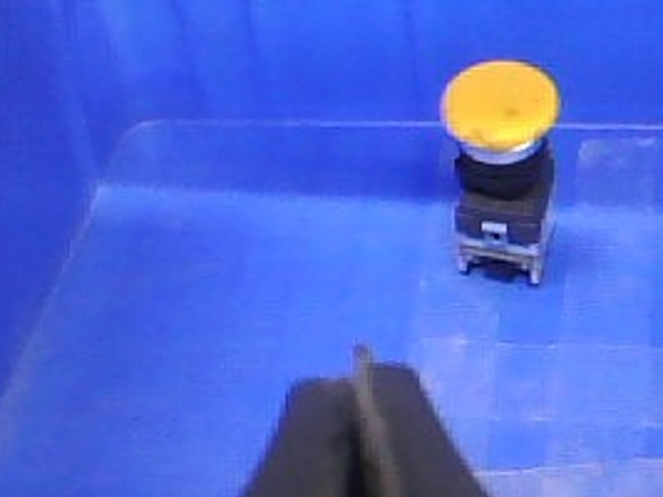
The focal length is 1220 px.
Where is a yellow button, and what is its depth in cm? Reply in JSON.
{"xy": [502, 103], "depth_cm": 39.7}
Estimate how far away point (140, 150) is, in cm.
51.5
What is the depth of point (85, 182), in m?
0.494
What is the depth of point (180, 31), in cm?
49.0
